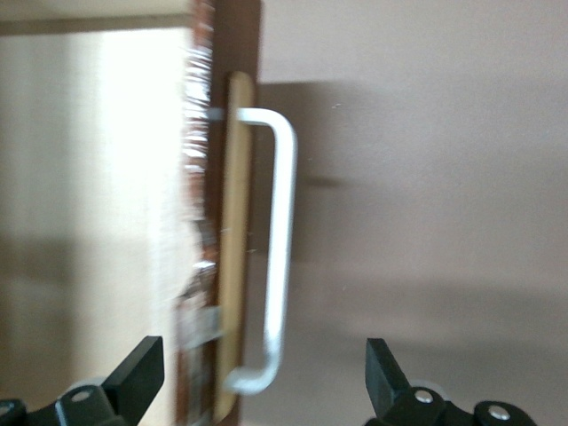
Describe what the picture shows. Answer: A silver handle is mounted on a tan strip along a brown upright edge, with a pale panel on the left, a greyish surface on the right and black gripper fingers at the bottom.
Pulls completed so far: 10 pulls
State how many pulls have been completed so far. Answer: 10 pulls have been completed so far.
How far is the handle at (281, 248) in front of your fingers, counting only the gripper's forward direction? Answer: 37 mm
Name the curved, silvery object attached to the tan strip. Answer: It is a metal pull handle.
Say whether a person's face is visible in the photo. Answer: No, there isn't one.
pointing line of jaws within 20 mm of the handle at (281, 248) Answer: No
